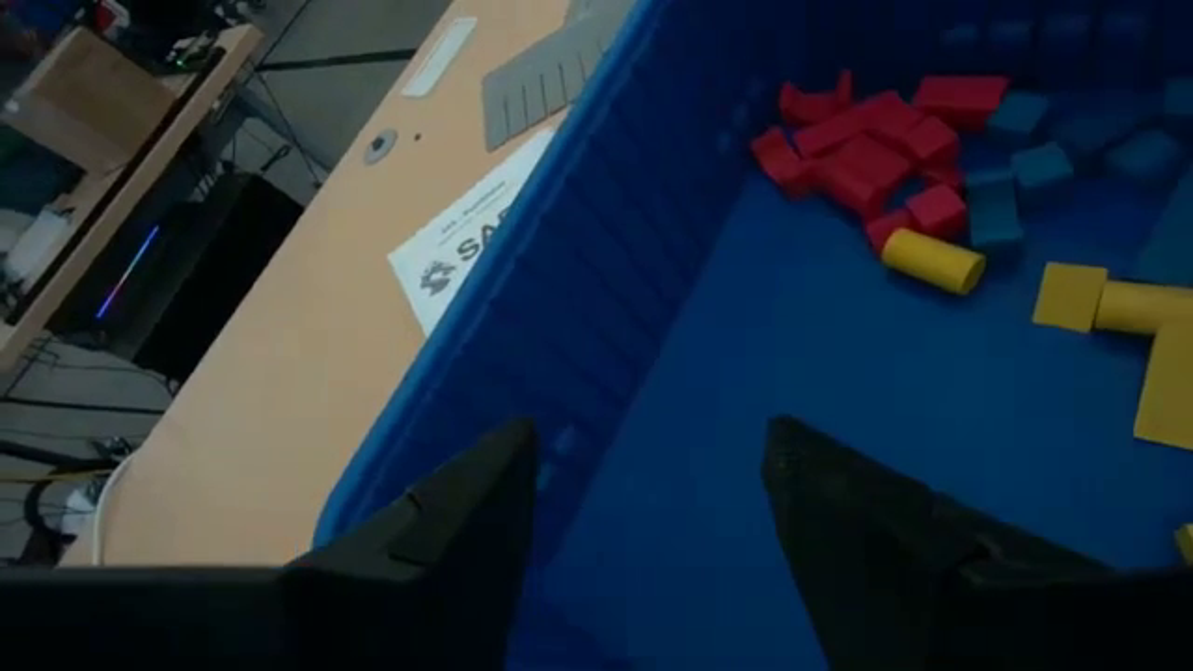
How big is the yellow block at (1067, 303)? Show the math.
Real size ~ 3.9 cm
Opposite edges: (1062, 326), (1078, 264)
Size in pixels = sqrt((1078 - 1062)**2 + (326 - 264)**2) = 64 px
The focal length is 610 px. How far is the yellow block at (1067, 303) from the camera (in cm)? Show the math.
Distance = focal length * real size / size in pixels = 610 * 3.9 / 64 = 37.2 cm
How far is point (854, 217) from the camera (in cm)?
49.4
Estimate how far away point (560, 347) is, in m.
0.429
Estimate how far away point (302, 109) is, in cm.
330.1
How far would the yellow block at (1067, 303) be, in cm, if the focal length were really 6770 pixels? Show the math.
Distance = focal length * real size / size in pixels = 6770 * 3.9 / 64 = 412.5 cm
